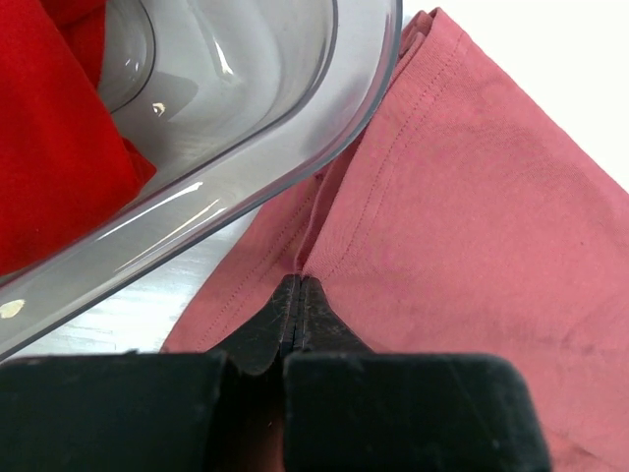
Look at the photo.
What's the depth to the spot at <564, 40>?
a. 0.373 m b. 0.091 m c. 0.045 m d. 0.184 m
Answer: d
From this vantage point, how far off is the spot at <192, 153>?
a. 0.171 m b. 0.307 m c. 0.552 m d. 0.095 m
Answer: a
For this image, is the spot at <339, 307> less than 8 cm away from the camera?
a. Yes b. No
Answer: b
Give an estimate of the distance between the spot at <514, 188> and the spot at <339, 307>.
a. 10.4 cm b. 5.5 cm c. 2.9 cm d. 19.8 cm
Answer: a
